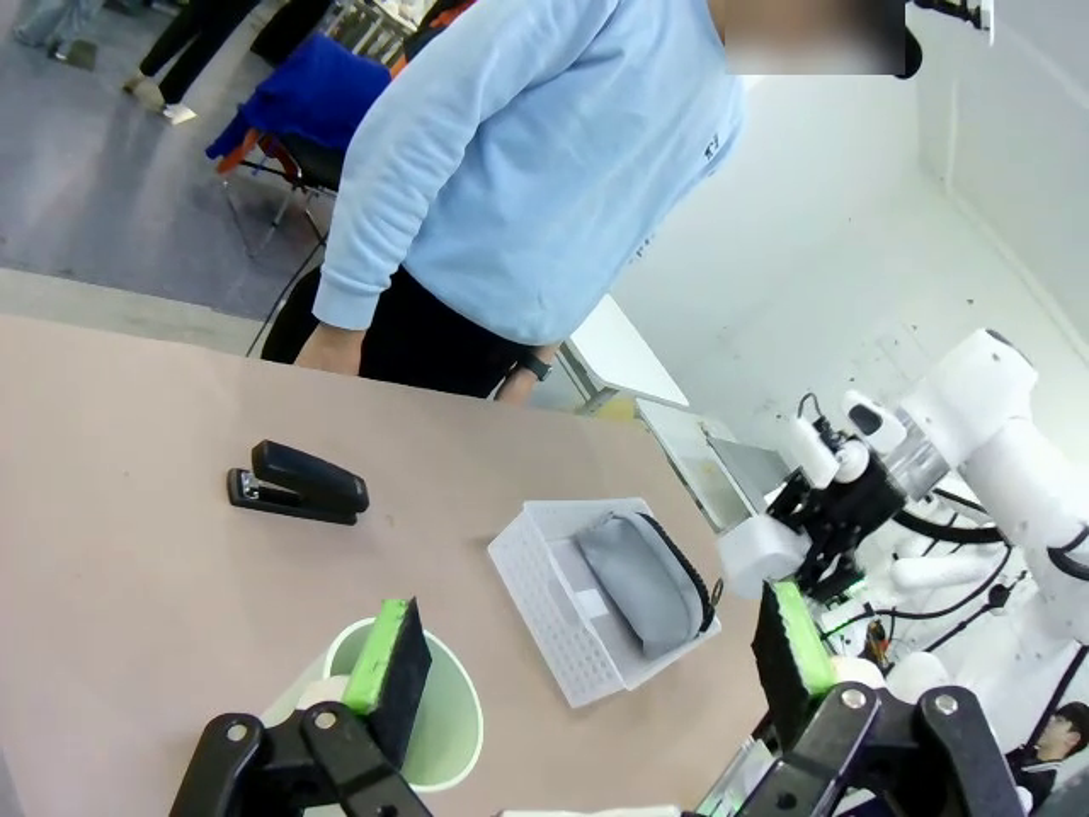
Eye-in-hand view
Wider than 0.2 m? I mean the grey pouch. Answer in JSON.
Answer: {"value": false}
The length of the grey pouch is what? (in m) Answer in JSON.
Answer: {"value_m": 0.184}
Please compare the stapler and the cup and say which is nearer to the camera. Answer in JSON.
Answer: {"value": "cup"}
Work out how far the grey pouch is from the camera's viewpoint. (in m) Answer in JSON.
Answer: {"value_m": 0.738}
